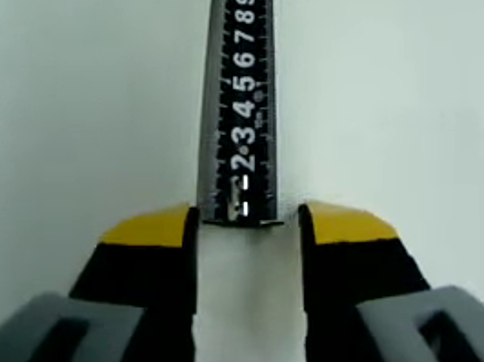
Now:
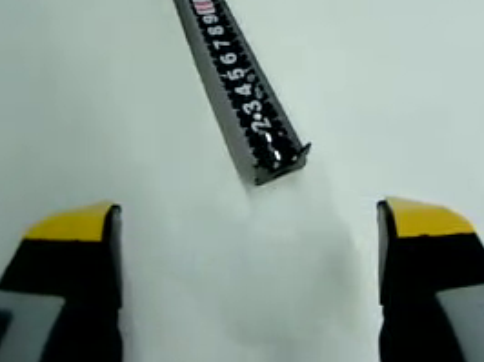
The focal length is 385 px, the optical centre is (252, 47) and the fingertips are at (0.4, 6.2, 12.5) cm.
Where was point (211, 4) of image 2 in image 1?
out of view
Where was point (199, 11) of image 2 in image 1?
out of view
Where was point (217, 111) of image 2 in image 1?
[206, 85]
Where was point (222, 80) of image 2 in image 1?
[224, 66]
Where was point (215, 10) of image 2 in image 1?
out of view
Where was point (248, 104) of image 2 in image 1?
[241, 100]
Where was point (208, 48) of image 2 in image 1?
[226, 29]
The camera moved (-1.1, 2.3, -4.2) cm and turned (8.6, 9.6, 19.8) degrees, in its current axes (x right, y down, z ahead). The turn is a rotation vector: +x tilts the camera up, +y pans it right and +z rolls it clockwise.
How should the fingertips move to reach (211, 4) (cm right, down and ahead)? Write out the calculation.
In image 1: out of view, so can't triangulate
Estimated depth ≈ 21.4 cm
Right of the camera = (x − centre x) × depth ÷ focal length = (211 − 252) × 21.4 ÷ 385 = -2.3 cm
Down from the camera = (y − centre y) × depth ÷ focal length = (4 − 47) × 21.4 ÷ 385 = -2.4 cm
Offset = (right, down, depth) − fingertips = (-2.3, -2.4, 21.4) − (0.4, 6.2, 12.5) = (-2.7, -8.6, 8.9) cm
Would closing now pinch that exact spot? no
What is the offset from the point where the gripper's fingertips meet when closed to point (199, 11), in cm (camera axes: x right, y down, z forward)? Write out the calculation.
In image 1: out of view, so can't triangulate
Estimated depth ≈ 20.9 cm
Right of the camera = (x − centre x) × depth ÷ focal length = (199 − 252) × 20.9 ÷ 385 = -2.9 cm
Down from the camera = (y − centre y) × depth ÷ focal length = (11 − 47) × 20.9 ÷ 385 = -2.0 cm
Offset = (right, down, depth) − fingertips = (-2.9, -2.0, 20.9) − (0.4, 6.2, 12.5) = (-3.3, -8.2, 8.4) cm
Would closing now pinch that exact spot? no
